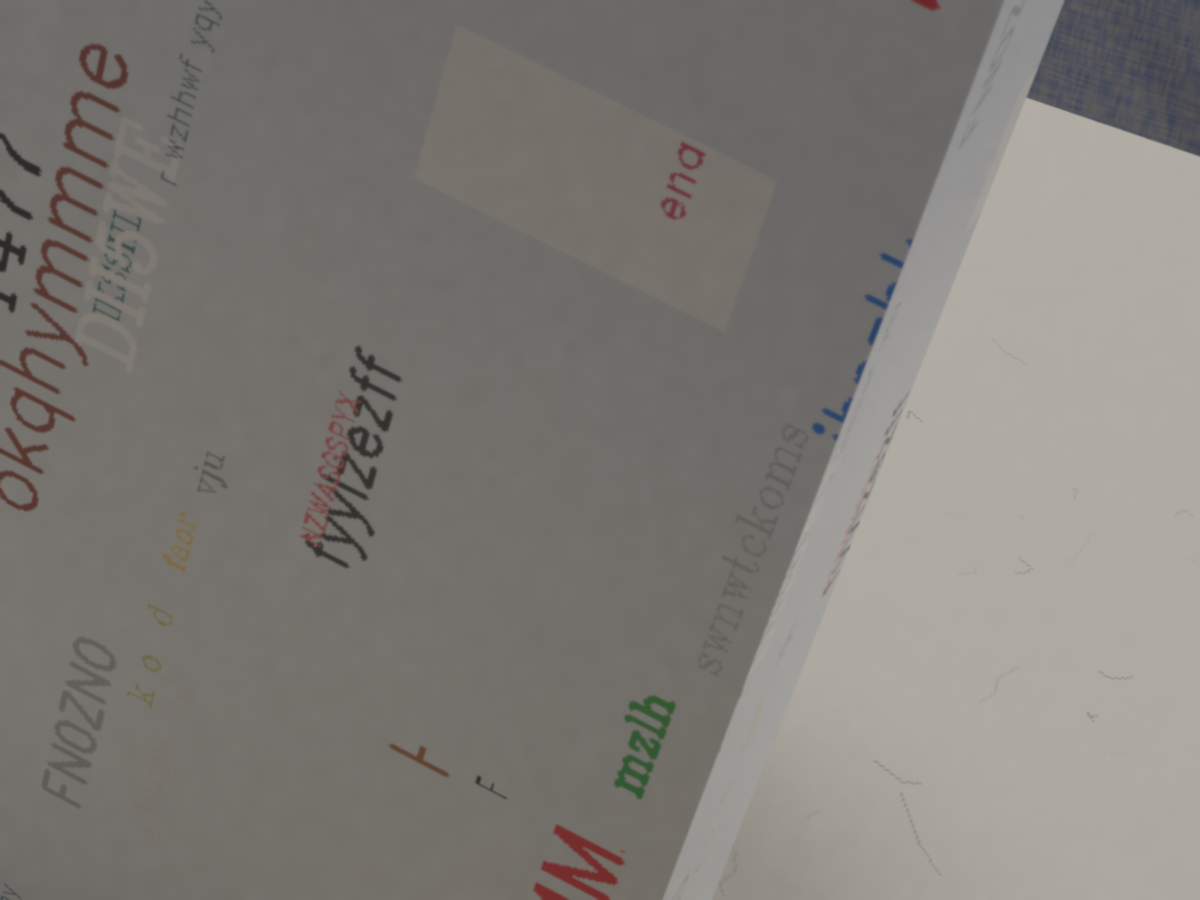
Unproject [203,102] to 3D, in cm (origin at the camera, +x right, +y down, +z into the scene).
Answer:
(-5.8, -5.1, 62.7)

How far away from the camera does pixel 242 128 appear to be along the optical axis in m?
0.627

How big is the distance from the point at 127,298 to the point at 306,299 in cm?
3.2

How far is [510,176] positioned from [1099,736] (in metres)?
0.284

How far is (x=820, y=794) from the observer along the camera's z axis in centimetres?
82.3

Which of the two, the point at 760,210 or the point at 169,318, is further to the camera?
the point at 169,318

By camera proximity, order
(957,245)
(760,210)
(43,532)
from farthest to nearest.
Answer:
(43,532)
(957,245)
(760,210)

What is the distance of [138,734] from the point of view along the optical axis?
0.711 metres

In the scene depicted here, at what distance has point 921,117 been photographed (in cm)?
57.5

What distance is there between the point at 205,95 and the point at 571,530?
8.5cm

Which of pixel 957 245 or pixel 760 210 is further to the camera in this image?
pixel 957 245

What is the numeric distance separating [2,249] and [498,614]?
0.312 feet

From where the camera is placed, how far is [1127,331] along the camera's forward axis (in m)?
0.949

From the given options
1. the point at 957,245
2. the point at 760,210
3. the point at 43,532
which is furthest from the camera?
the point at 43,532

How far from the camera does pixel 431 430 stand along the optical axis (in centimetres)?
64.5

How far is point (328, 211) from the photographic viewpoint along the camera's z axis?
0.629m

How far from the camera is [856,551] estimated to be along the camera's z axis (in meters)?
0.875

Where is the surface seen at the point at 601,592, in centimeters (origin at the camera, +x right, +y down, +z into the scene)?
(0.0, 2.2, 64.8)

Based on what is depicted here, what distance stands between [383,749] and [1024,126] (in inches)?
14.06

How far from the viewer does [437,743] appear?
2.237 ft

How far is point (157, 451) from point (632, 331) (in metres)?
0.094

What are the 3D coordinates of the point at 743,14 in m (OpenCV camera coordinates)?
(0.019, -0.059, 0.578)

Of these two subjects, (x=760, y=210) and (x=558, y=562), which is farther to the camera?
(x=558, y=562)
